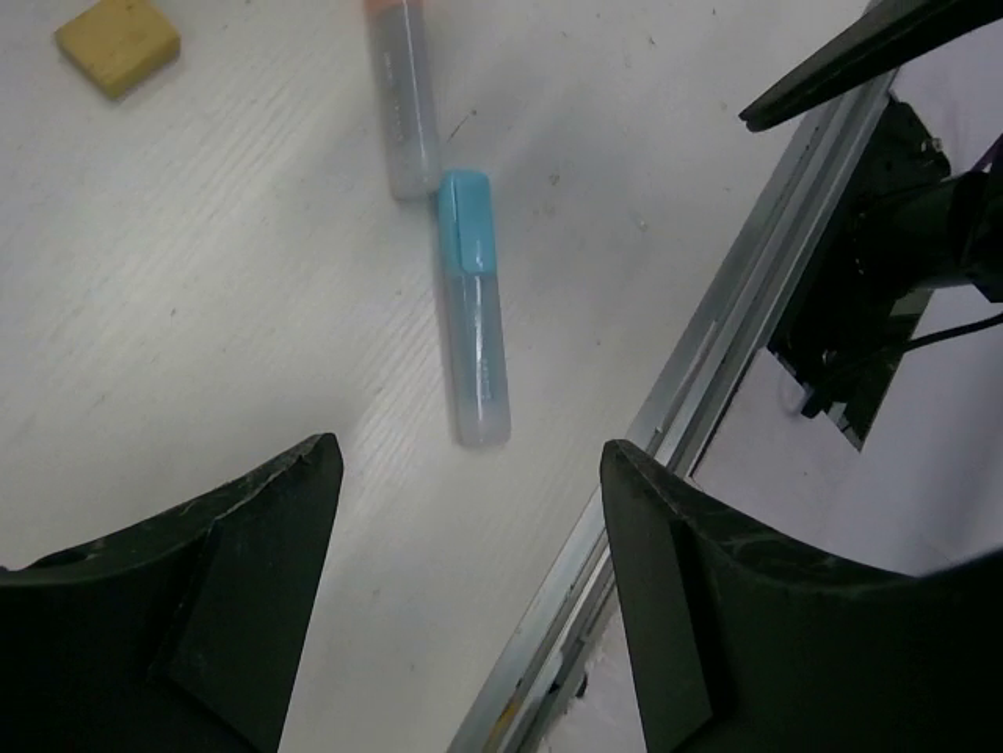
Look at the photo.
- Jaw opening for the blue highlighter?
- Approximately 1.0 inches.
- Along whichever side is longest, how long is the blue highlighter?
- Approximately 4.8 inches.
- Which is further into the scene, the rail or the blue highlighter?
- The rail.
